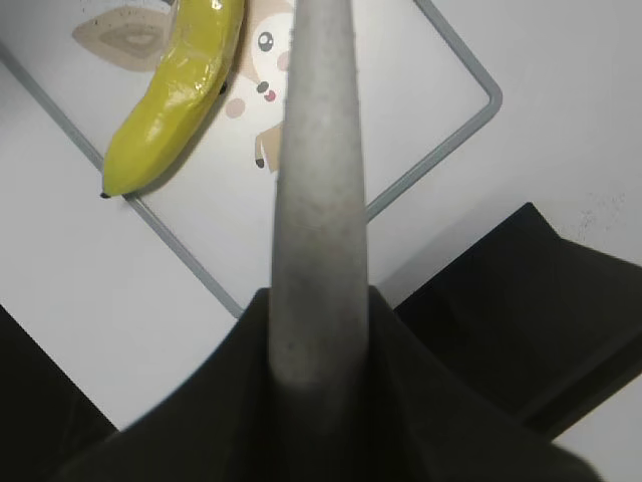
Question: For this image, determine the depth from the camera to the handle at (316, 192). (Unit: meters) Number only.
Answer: 0.088

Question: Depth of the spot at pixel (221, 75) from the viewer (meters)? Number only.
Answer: 0.286

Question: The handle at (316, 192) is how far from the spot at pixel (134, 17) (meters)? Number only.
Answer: 0.272

